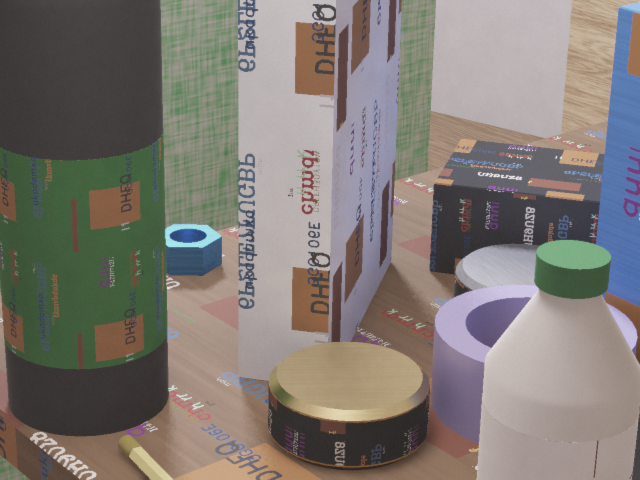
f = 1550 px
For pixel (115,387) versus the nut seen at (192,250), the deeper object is the nut seen at (192,250).
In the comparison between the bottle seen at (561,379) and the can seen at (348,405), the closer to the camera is the bottle.
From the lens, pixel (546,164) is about 41 in away.
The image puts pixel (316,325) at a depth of 34 in.
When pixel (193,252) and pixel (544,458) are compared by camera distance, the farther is pixel (193,252).
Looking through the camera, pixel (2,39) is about 29 in away.
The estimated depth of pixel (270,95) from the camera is 32 in.
